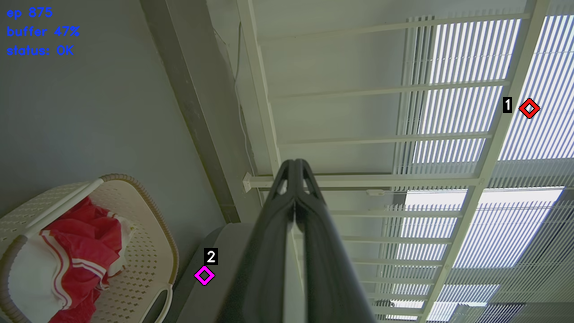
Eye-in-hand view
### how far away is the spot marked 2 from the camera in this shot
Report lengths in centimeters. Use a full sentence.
Measured from the camera, the spot marked 2 is 58.7 cm away.

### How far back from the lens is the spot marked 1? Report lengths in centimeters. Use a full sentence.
From where the picture was taken, the spot marked 1 is about 74.0 cm away.

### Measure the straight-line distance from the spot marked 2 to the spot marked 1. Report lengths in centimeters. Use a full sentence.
Measured in 3D, the distance from the spot marked 2 to the spot marked 1 is 122.1 cm.

